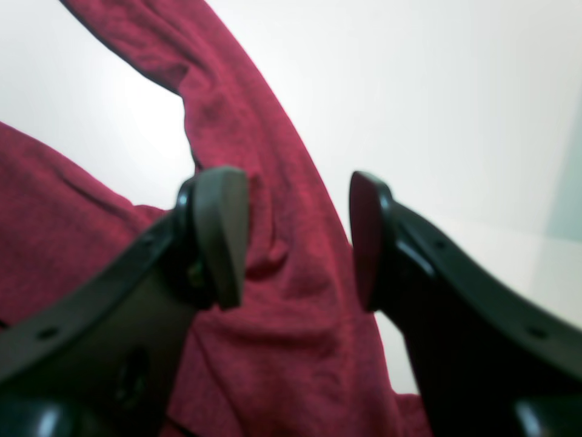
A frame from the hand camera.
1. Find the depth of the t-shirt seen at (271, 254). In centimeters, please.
It's 21.1cm away.
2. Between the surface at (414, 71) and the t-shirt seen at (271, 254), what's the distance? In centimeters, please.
Roughly 19.6cm.
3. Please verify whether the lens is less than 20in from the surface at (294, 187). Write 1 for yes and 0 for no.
1
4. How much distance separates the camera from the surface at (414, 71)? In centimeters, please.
Maybe 27.5cm.
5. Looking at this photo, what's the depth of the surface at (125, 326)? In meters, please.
Looks like 0.065m.
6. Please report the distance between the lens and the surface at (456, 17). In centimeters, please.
That's 30.2cm.
